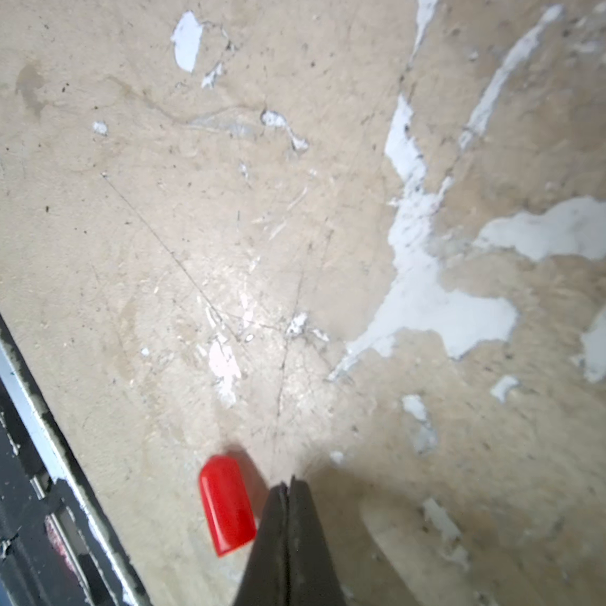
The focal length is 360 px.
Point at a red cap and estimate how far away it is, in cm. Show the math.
Pixel: (221, 480)
Edge pixels: (204, 509), (248, 497)
Apparent size = √((248 - 204)² + (509 - 497)²) = 46 px
True size ≈ 1.3 cm
Depth = focal length × true size / apparent size = 360 × 1.3 / 46 = 10.2 cm
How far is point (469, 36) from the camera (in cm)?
8.7
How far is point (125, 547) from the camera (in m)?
0.127
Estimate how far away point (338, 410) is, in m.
0.099
